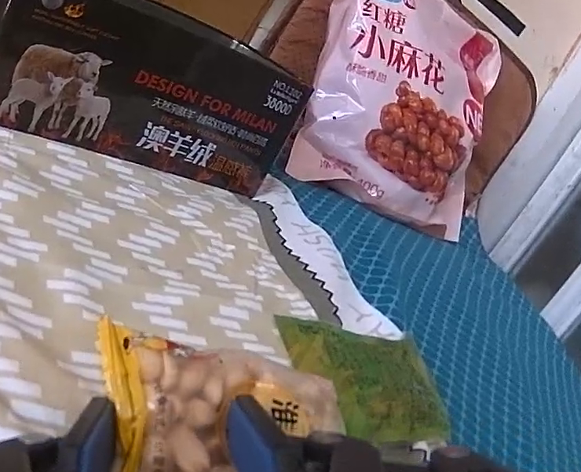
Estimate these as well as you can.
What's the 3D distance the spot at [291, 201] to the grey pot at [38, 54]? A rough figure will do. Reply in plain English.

The camera can't see the grey pot from here.

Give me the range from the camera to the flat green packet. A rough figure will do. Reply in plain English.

Looks like 9 inches.

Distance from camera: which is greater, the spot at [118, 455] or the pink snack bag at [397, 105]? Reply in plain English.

the pink snack bag at [397, 105]

